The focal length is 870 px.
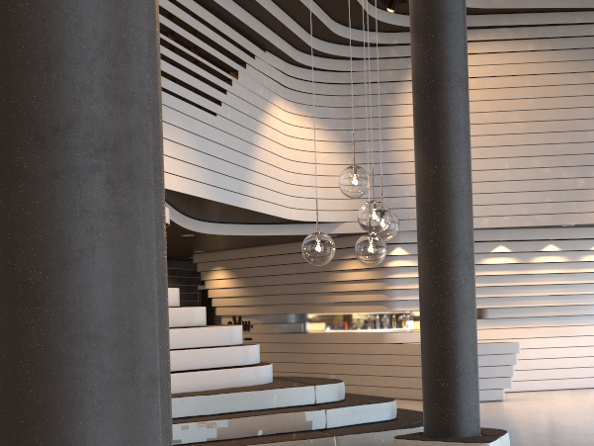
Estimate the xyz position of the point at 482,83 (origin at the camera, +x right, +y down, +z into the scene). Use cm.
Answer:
(289, -215, 1367)

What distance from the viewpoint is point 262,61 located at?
1244cm

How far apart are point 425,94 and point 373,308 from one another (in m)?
9.01

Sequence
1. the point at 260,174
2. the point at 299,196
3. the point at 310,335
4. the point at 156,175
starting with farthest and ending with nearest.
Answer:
the point at 310,335
the point at 299,196
the point at 260,174
the point at 156,175

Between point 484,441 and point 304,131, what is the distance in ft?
28.7

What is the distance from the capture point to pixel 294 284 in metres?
15.7

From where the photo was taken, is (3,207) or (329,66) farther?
(329,66)

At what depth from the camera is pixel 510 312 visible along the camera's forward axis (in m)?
14.5

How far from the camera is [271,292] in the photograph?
1618 cm

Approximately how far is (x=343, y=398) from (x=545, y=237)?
291 inches

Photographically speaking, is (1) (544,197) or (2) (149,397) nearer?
(2) (149,397)

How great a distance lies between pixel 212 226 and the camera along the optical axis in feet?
43.0

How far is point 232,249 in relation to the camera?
1678cm

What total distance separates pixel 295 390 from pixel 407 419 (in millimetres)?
1083

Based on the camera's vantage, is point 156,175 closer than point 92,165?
No

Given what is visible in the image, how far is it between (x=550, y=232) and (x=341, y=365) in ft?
13.7

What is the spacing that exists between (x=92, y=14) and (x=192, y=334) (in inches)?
242

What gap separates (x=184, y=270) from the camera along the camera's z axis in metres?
18.1

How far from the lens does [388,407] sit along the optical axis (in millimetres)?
7512

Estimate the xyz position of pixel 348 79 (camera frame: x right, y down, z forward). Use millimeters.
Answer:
(810, -2222, 13846)

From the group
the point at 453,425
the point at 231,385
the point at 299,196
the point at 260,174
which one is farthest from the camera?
the point at 299,196

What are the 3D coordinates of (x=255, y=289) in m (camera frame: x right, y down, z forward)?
(-0.78, 1.26, 16.50)

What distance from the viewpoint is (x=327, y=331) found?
1573 cm
